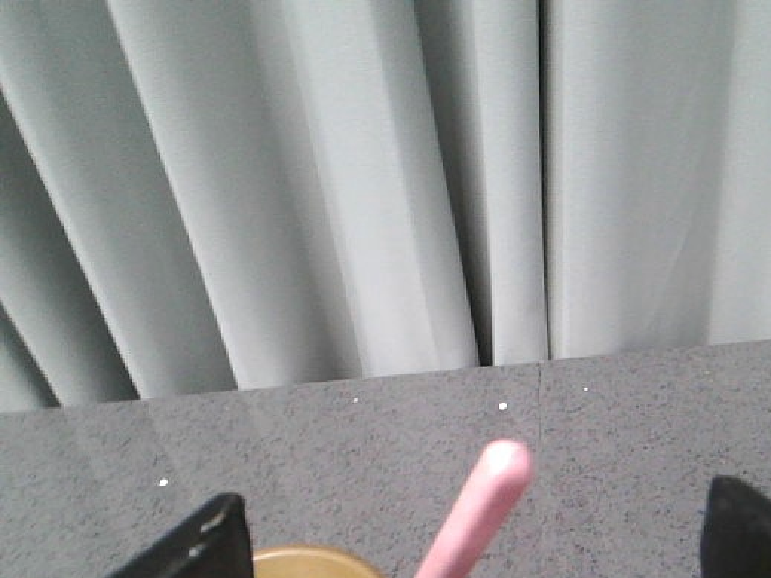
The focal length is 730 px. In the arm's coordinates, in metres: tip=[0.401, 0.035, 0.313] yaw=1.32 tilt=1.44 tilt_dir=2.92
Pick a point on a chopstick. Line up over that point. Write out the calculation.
Chopstick: at (447, 571)
Spot straight below the gripper: (489, 540)
Gap right in the image ≈ -0.011 m
Gap up in the image ≈ 0.012 m, ignoring height (the point only appears below the landing spot because of the viewpoint)
Image right, in the arm's axes = (cos(yaw), sin(yaw)) = (cos(1.32), sin(1.32)) = (0.248, 0.969)
Image up, in the arm's axes = (-sin(yaw), cos(yaw)) = (-0.969, 0.248)
Move = gap right * image right + gap up * image up = -0.011 * (0.248, 0.969) + 0.012 * (-0.969, 0.248) = (-0.014, -0.008) m
New position = tip + move = (0.401, 0.035) + (-0.014, -0.008) = (0.387, 0.027) m
Length of the move = sqrt((-0.014)^2 + (-0.008)^2) = 0.016 m
Lined up before moving (within 0.02 m)? 0.016 < 0.02, so yes
